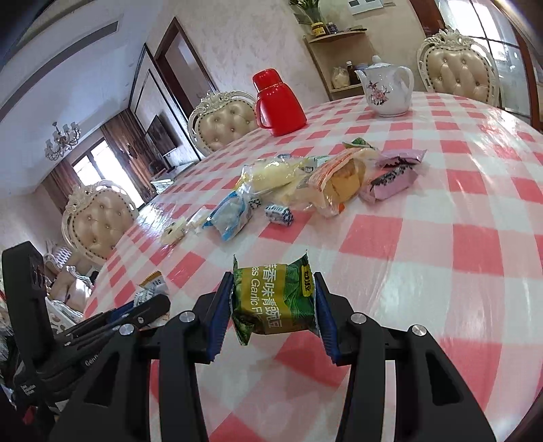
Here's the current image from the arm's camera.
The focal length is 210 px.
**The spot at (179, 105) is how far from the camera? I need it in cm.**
Close to 220.5cm.

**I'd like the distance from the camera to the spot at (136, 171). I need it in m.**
I'd say 4.179m.

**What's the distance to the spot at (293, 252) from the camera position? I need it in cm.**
22.0cm, roughly.

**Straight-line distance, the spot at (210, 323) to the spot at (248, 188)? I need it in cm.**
Around 23.0cm.

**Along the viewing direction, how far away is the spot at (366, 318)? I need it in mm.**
Estimated at 74mm.

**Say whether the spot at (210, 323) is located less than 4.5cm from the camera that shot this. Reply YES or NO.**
NO

